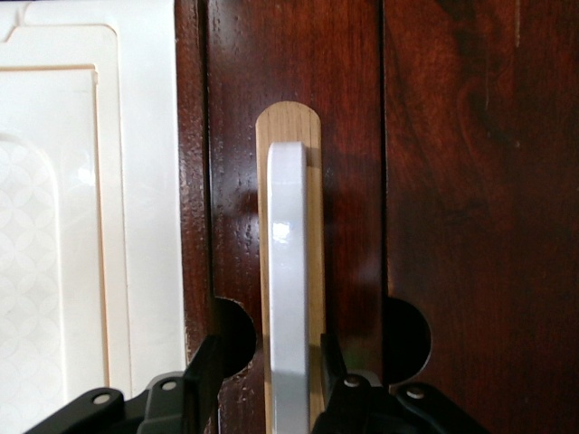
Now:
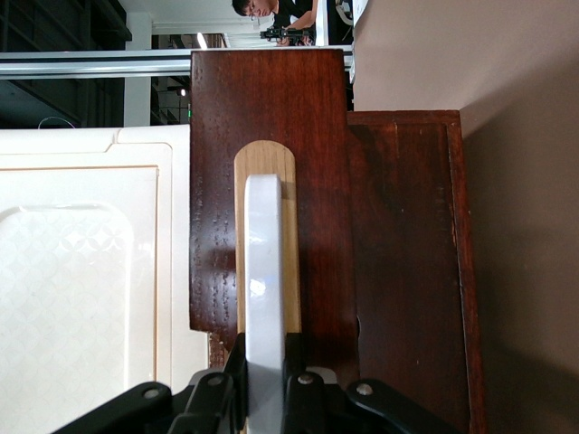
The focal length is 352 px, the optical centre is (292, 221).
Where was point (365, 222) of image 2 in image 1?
[449, 165]
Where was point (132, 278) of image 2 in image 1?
[64, 254]
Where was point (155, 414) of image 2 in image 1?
on the gripper
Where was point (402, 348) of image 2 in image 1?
[501, 377]
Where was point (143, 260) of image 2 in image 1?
[79, 225]
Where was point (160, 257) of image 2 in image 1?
[106, 220]
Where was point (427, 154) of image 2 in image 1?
[576, 36]
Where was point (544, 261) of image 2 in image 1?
out of view
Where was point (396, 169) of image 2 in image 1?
[512, 68]
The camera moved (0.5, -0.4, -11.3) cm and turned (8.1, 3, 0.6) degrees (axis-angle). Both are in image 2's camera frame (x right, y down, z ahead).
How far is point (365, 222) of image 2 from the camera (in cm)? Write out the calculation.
Match in image 1: (449, 165)
Lens distortion: small
Corrected for the turn = (449, 165) rotated by (-8.1, -3, -0.6) degrees = (425, 214)
Parallax in x = 425 - 365 = 60 px
Pixels from centre = 425 - 292 = 133 px
Depth = (focal length * move right - pixels from centre * move ahead) / parallax = (352 * 0.5 - 133 * (-11.3)) / 60 = (176 - (-1502.9)) / 60 = 1678.9 / 60 = 28.0 cm
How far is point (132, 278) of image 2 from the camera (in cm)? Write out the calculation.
Match in image 1: (64, 254)
Lens distortion: small
Corrected for the turn = (64, 254) rotated by (-8.1, -3, -0.6) degrees = (31, 310)
Parallax in x = 31 - 132 = -101 px
Pixels from centre = 31 - 292 = -261 px
Depth = (focal length * move right - pixels from centre * move ahead) / parallax = (352 * 0.5 - (-261) * (-11.3)) / (-101) = (176 - 2949.3) / (-101) = -2773.3 / (-101) = 27.5 cm
